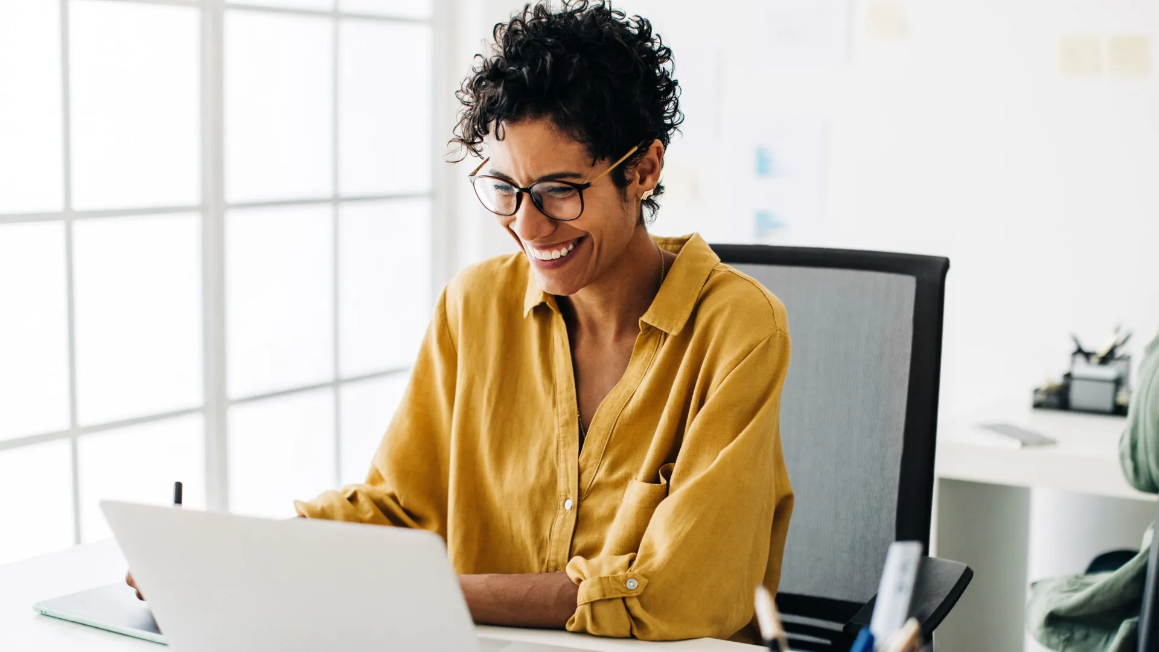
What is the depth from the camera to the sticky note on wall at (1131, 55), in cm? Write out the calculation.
Edge pixels: (1105, 57), (1151, 57)
Physical size parallel to the image plane: about 10.3 cm
Size in the image = 1151 - 1105 = 46 px
Focal length: about 1210 px
Depth = focal length * physical size / size in the image = 1210 * 10.3 / 46 = 270.9 cm
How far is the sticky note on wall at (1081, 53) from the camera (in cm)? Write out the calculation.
Edge pixels: (1059, 55), (1101, 55)
Physical size parallel to the image plane: about 9.5 cm
Size in the image = 1101 - 1059 = 42 px
Depth = focal length * physical size / size in the image = 1210 * 9.5 / 42 = 273.7 cm
